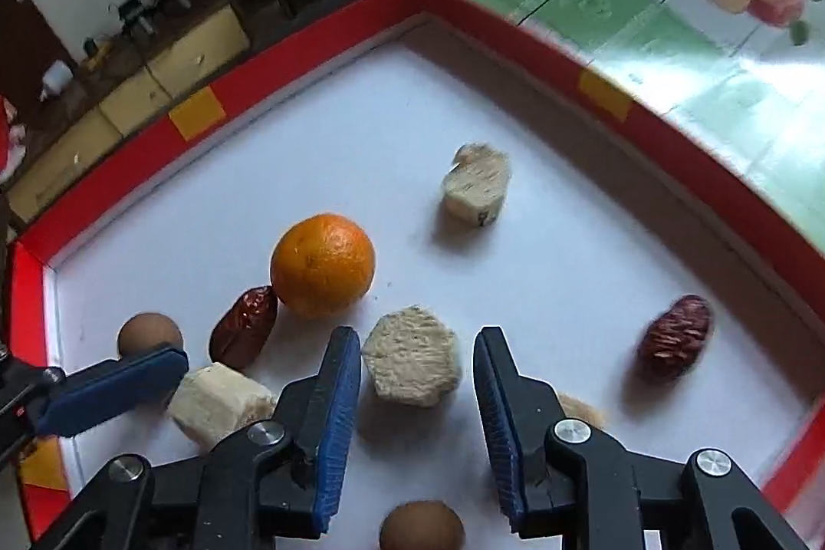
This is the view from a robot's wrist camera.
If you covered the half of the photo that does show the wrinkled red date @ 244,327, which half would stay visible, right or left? Right.
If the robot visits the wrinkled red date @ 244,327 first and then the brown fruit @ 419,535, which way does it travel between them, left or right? Right.
